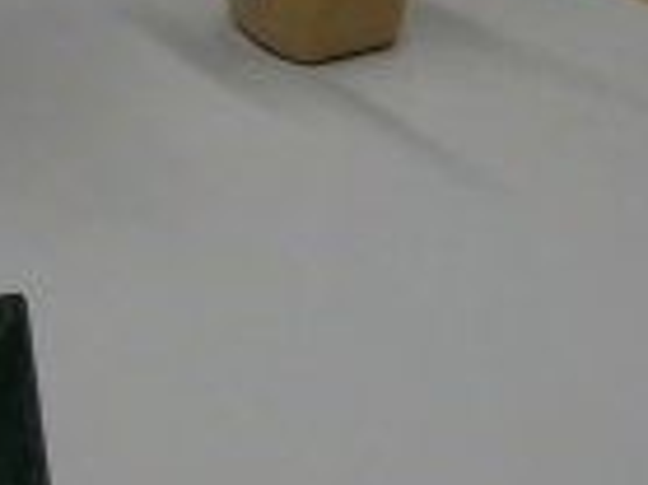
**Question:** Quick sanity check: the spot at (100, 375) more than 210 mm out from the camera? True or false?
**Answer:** True.

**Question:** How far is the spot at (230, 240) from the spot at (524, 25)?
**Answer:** 21.2 cm.

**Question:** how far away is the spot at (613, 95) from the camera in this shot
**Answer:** 40.3 cm.

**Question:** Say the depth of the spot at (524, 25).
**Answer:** 46.3 cm.

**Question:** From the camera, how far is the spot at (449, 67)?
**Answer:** 42.5 cm.

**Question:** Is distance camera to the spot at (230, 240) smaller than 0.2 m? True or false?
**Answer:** False.

